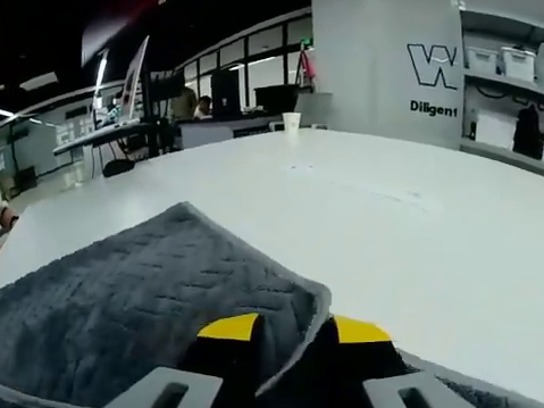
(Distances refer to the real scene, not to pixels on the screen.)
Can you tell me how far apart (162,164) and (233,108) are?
2386mm

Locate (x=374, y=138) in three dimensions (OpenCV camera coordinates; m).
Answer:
(0.387, -0.254, 0.835)

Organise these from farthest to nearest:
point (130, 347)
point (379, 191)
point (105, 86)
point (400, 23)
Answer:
point (105, 86), point (400, 23), point (379, 191), point (130, 347)

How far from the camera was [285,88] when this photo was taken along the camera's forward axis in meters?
2.917

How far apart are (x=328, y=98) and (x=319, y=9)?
1.248 metres

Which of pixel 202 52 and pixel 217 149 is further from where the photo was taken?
pixel 202 52

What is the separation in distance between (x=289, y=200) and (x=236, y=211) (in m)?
0.068

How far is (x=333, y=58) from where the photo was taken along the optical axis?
231.3cm

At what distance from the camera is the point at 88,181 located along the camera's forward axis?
53.5cm

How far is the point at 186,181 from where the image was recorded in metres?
0.420

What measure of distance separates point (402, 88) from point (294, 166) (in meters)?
2.368

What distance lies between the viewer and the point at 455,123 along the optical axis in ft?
5.814

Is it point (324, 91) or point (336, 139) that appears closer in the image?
point (336, 139)

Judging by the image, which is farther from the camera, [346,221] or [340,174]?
[340,174]

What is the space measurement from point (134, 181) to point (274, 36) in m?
4.239

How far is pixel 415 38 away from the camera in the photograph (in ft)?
5.650

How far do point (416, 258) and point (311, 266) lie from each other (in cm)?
9.1

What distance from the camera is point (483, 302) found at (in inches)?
4.37

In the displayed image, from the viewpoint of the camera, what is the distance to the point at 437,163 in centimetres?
48.1

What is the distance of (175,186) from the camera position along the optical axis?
397 mm

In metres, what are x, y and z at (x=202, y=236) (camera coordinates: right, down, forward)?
(-0.064, 0.030, 0.213)

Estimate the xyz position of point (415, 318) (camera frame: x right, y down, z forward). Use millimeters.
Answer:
(89, 72, 118)

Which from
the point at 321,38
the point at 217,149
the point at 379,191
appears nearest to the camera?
the point at 379,191
